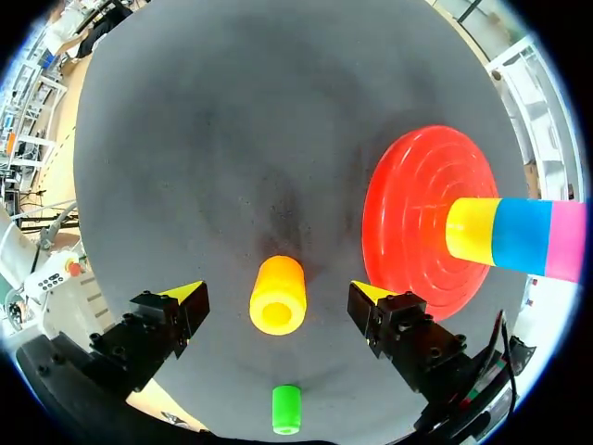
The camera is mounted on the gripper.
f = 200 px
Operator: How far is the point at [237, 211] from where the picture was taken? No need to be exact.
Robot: About 13 centimeters
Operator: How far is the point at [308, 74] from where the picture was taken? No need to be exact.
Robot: About 12 centimeters
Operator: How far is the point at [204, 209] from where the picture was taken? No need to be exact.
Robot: About 13 centimeters
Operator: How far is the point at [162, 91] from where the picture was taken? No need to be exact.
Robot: About 13 centimeters
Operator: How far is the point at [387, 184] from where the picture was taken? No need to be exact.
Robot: About 11 centimeters
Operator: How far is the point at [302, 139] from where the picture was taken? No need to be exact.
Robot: About 13 centimeters
